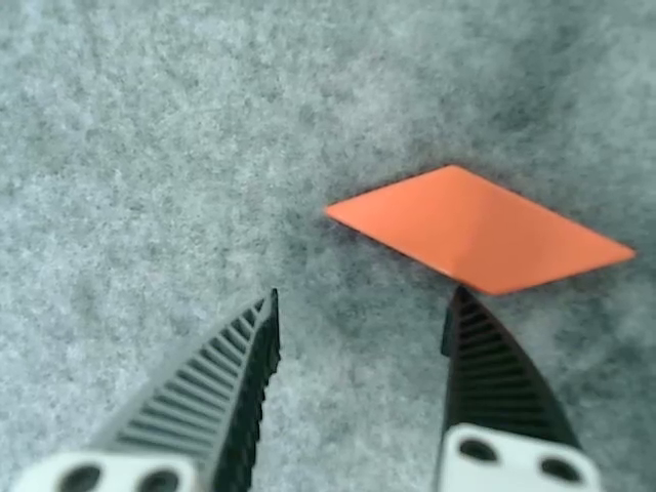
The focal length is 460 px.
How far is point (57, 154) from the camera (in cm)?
13.4
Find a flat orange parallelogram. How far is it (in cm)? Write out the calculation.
Location: (477, 231)
Edges: (456, 280), (501, 187)
Apparent span = sqrt((501 - 456)^2 + (280 - 187)^2) = 103 px
Actual span: about 2.6 cm
Distance = focal length * actual span / apparent span = 460 * 2.6 / 103 = 11.6 cm
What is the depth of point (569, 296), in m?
0.12
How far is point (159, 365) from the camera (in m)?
0.14
